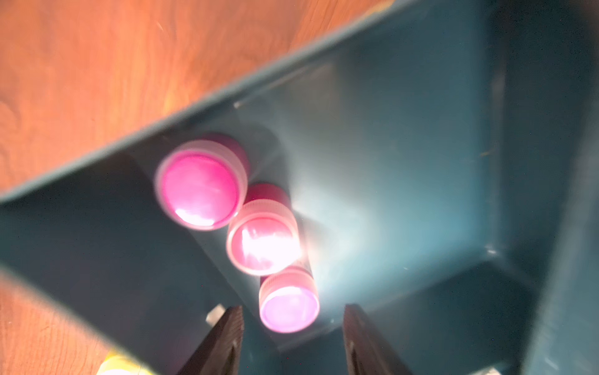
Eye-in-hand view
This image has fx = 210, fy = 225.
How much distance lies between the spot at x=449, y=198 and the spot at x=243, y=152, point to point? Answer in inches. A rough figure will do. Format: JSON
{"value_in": 6}

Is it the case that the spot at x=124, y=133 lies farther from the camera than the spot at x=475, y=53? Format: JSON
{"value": true}

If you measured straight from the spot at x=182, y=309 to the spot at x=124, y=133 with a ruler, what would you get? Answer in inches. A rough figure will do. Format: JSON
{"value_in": 5}

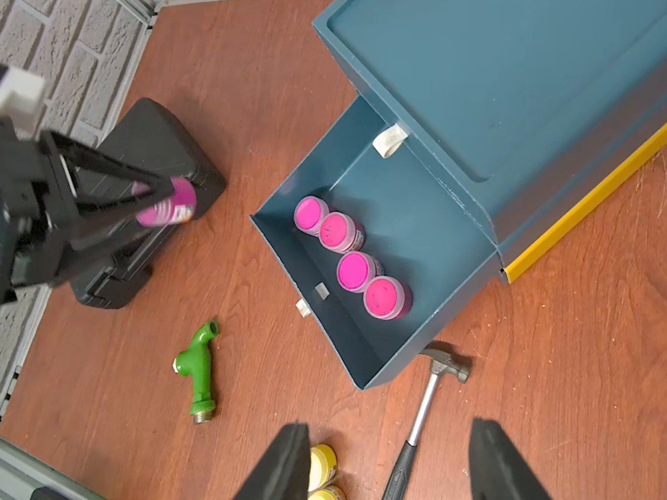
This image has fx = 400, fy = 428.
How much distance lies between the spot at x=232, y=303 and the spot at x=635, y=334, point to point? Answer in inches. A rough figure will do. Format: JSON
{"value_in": 17}

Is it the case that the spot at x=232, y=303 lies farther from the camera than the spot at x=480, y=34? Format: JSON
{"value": true}

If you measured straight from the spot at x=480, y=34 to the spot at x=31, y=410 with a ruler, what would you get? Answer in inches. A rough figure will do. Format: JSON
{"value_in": 29}

